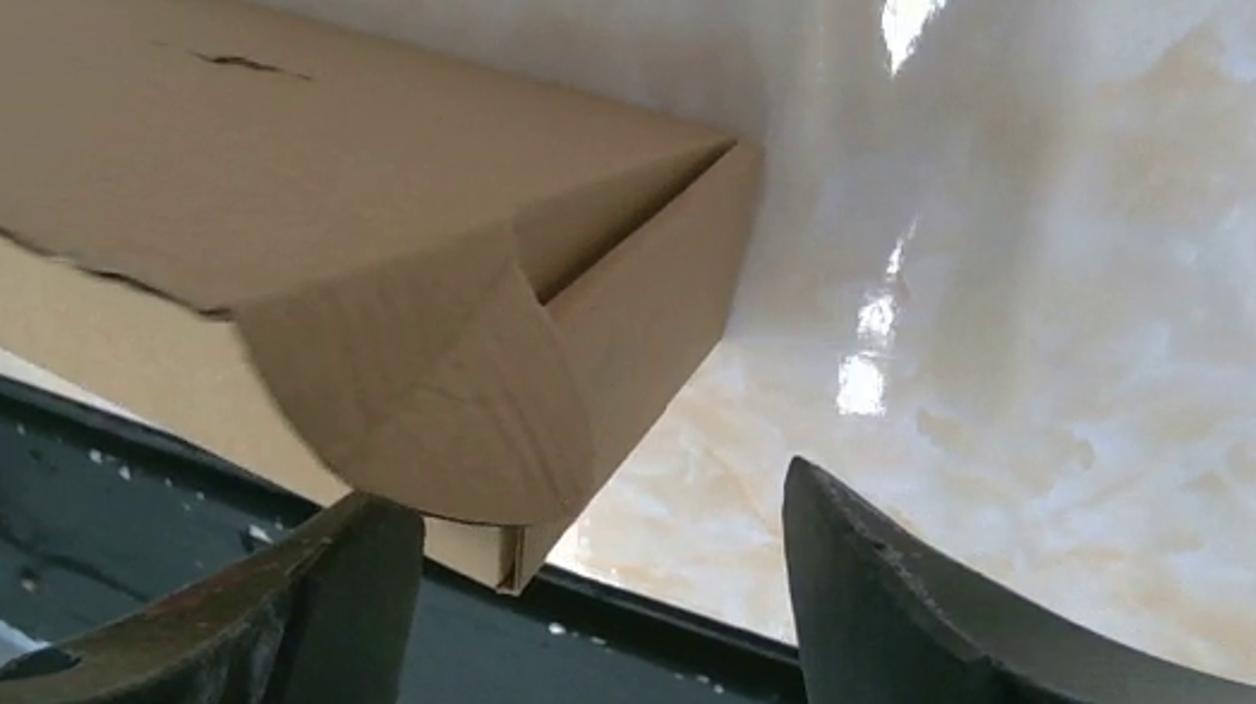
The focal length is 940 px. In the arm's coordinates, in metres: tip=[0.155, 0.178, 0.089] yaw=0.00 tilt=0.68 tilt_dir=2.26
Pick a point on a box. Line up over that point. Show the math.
Box: pixel (406, 274)
Where the gripper would land: (604, 480)
Gap right in the image: about -0.011 m
Gap up in the image: about 0.040 m
Image right, in the arm's axes = (cos(yaw), sin(yaw)) = (cos(0.00), sin(0.00)) = (1.000, 0.000)
Image up, in the arm's axes = (-sin(yaw), cos(yaw)) = (0.000, 1.000)
Move = gap right * image right + gap up * image up = -0.011 * (1.000, 0.000) + 0.040 * (0.000, 1.000) = (-0.011, 0.040) m
New position = tip + move = (0.155, 0.178) + (-0.011, 0.040) = (0.144, 0.218) m
Distance to move = sqrt((-0.011)^2 + 0.040^2) = 0.041 m
Lined up before moving (within 0.02 m)? 0.041 >= 0.02, so no
